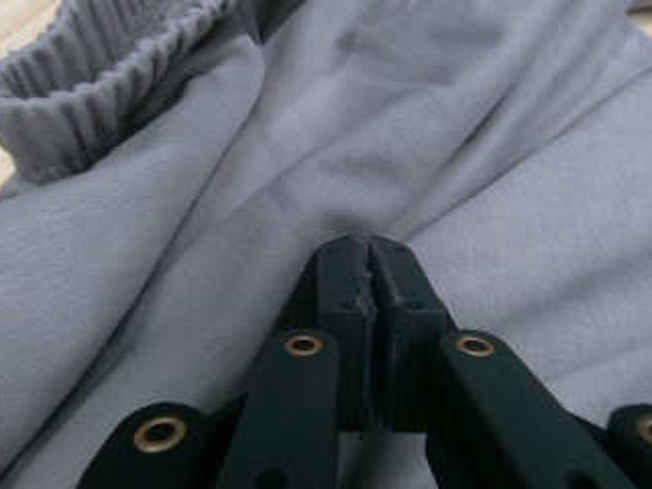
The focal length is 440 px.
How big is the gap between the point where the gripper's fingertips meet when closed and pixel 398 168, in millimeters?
19

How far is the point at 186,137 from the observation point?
10.2cm

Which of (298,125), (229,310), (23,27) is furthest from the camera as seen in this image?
(23,27)

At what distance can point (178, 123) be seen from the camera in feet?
0.342

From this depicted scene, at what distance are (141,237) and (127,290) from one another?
1.1 centimetres

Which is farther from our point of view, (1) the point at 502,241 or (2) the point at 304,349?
(1) the point at 502,241

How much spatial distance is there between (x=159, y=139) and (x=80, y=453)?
6.6 cm

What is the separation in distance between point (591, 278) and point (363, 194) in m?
0.055

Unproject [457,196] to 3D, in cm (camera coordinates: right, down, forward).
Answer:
(3.4, -1.2, 11.3)

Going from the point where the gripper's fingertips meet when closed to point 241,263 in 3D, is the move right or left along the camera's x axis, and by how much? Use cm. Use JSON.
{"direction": "left", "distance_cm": 2.2}

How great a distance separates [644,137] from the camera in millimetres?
124

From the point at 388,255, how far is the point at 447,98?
0.049 meters

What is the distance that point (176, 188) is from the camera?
9.7 cm

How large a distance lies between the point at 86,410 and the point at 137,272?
0.093ft

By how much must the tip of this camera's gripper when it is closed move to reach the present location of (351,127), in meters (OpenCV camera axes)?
(0.003, -0.026, 0.009)

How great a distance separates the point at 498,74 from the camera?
0.121m

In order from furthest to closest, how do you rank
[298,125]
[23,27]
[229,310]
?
[23,27] > [298,125] > [229,310]

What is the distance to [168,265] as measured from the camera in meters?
0.098

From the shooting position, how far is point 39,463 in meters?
0.082

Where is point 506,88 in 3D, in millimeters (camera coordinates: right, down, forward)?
(51, -44, 125)

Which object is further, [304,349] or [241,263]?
[241,263]

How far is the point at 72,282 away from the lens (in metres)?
0.086

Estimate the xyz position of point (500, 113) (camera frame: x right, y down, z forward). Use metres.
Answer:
(0.049, -0.037, 0.124)

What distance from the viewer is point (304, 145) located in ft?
0.378

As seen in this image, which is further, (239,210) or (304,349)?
(239,210)

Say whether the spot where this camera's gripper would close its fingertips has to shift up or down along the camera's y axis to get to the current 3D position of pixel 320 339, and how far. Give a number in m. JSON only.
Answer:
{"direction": "down", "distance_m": 0.020}
